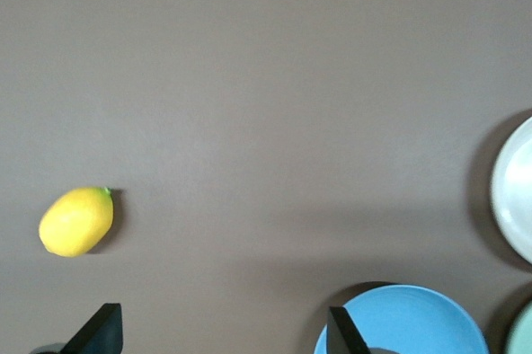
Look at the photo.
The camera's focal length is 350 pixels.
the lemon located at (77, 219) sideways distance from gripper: left by 16.7 cm
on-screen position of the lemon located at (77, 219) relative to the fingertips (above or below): above
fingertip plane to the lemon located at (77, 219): 19.9 cm
